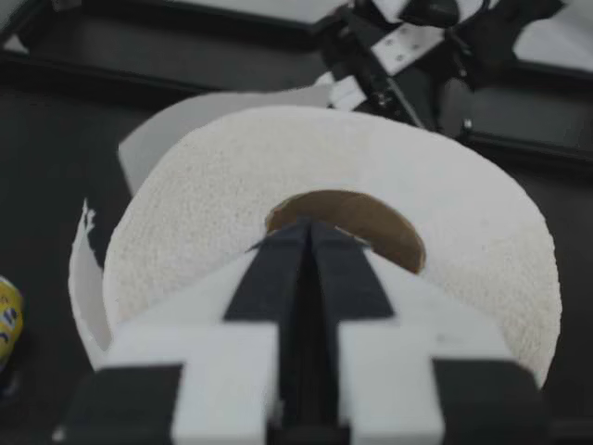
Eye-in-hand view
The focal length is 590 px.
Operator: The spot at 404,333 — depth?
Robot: 6.9 centimeters.
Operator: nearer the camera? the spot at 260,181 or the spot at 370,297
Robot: The spot at 370,297.
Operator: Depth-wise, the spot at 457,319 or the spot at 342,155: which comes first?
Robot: The spot at 457,319.
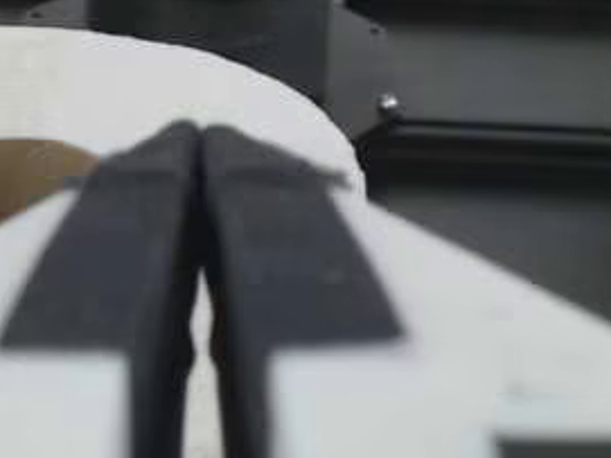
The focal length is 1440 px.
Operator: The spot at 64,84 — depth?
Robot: 28.1 centimeters.
